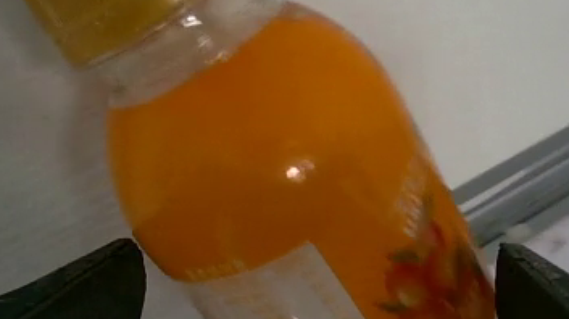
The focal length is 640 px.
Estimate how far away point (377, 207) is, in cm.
11.6
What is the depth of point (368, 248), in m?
0.116
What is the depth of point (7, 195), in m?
0.144
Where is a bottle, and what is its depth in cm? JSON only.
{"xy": [278, 182], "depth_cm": 10.9}
